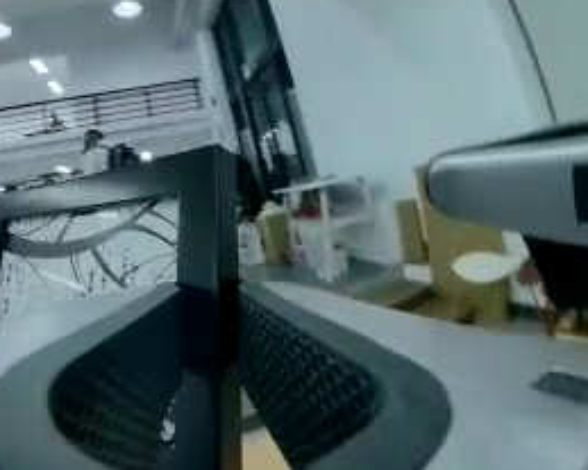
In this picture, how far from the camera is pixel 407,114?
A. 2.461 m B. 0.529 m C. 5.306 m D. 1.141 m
A. 2.461 m
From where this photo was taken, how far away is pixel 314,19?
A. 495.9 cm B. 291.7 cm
B. 291.7 cm
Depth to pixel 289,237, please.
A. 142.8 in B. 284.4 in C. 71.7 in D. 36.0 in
A. 142.8 in
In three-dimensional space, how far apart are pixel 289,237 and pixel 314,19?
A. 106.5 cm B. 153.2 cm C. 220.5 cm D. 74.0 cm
C. 220.5 cm
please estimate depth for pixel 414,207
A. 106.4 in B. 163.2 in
A. 106.4 in
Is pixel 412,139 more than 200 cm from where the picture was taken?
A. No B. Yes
B. Yes
